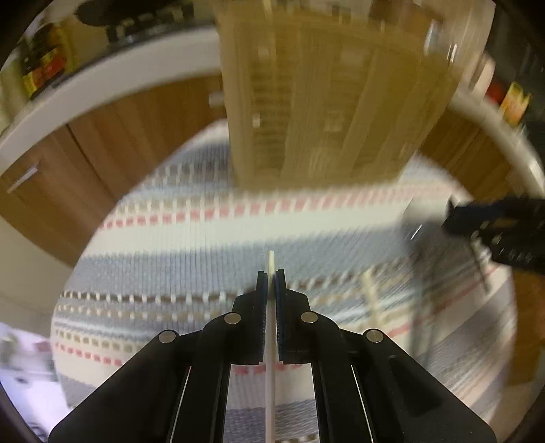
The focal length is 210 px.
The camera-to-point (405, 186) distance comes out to 20.7 cm.
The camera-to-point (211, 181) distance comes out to 19.1 cm.
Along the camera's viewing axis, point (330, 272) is 15.8 cm out.
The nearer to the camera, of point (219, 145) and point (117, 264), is point (117, 264).
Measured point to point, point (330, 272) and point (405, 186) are 14.6 cm apart.
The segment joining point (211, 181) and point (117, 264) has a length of 11.8 cm.
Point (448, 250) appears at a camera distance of 17.2 cm.
